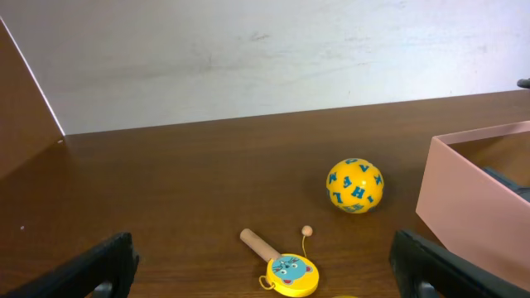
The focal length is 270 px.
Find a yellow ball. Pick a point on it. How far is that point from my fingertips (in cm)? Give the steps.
Where the fingertips would meet: at (264, 244), depth ≈ 9.5 cm
Yellow ball: at (354, 182), depth ≈ 31.4 cm
Forward = object depth − fingertip depth = 31.4 − 9.5 = 21.9 cm
Right of the fingertips ≈ 10.3 cm
Down from the fingertips ≈ 0.5 cm
Straight-line distance = √(forward² + right² + down²) = √(21.9² + 10.3² + 0.5²) = 24.2 cm
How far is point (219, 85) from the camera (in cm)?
61.7
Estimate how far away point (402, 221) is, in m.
0.318
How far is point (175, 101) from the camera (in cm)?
63.6
